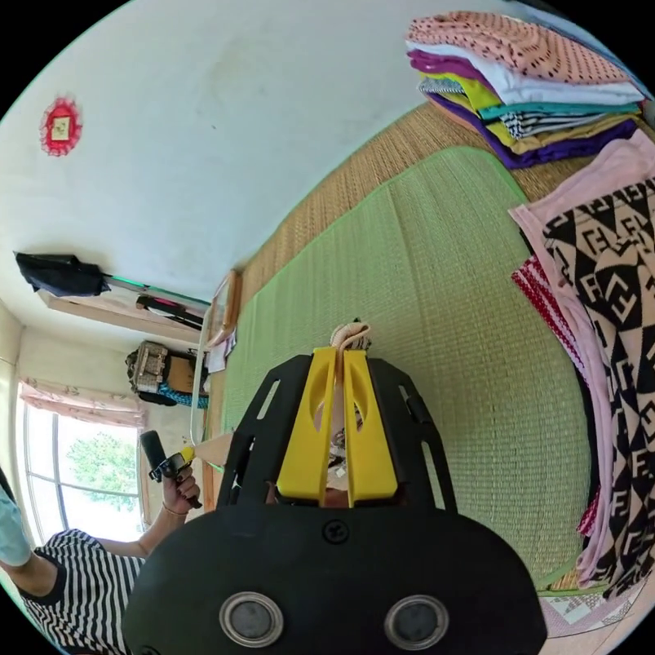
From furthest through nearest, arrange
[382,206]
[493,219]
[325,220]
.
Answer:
[325,220] → [382,206] → [493,219]

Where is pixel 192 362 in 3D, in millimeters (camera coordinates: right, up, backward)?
(-1592, -373, -2419)

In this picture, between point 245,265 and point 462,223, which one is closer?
point 462,223

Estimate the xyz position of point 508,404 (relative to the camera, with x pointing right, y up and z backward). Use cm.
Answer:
(20.7, -8.2, -20.1)

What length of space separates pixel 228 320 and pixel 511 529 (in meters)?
1.13

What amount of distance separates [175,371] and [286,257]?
2.35 metres

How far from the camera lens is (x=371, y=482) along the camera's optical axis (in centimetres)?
5.6

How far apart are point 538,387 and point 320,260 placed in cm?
53.6

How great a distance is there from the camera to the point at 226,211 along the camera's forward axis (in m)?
0.83

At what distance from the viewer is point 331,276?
536 millimetres

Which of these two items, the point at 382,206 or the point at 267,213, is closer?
the point at 382,206

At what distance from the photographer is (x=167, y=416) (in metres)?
2.54

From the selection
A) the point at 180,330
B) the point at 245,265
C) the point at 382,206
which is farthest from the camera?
the point at 180,330

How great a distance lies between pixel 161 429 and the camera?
241.8cm

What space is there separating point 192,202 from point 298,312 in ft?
2.18

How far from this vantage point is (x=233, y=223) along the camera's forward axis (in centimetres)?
89.1

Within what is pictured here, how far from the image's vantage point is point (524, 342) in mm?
206

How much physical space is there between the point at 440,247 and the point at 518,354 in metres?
0.20

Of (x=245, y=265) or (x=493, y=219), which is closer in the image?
(x=493, y=219)

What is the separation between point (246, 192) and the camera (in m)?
0.76

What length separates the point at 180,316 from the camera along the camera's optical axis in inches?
55.07

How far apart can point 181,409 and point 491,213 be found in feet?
11.69

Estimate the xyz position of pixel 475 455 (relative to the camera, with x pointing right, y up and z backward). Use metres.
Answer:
(0.178, -0.148, -0.209)
